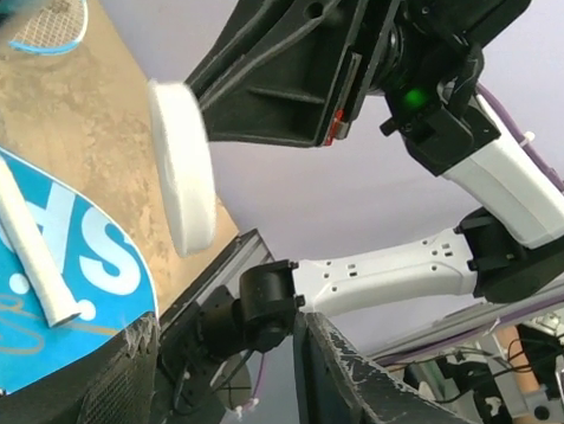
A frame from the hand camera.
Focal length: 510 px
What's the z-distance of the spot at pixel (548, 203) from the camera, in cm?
About 45.6 centimetres

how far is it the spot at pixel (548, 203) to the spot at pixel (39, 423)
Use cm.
About 47.3 centimetres

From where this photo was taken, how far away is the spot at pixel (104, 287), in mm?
About 515 millimetres

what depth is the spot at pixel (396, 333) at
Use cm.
About 90.3 centimetres

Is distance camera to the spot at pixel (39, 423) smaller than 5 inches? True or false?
True

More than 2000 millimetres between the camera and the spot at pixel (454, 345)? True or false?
False

